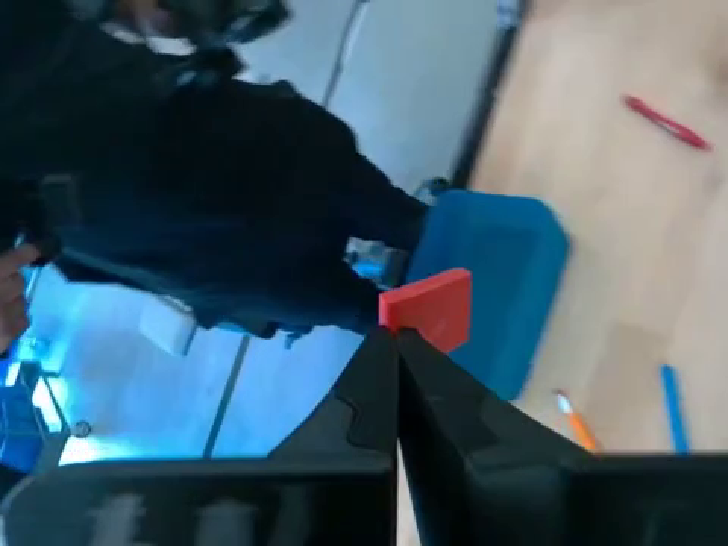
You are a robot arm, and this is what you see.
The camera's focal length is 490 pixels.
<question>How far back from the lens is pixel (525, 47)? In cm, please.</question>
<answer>59.9 centimeters</answer>
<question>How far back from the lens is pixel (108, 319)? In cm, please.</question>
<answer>296.3 centimeters</answer>
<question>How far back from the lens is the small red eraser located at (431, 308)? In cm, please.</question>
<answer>11.8 centimeters</answer>
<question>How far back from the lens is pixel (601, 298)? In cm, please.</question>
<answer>44.0 centimeters</answer>
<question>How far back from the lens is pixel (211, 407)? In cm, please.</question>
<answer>197.7 centimeters</answer>
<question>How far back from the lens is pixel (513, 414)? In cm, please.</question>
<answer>6.8 centimeters</answer>
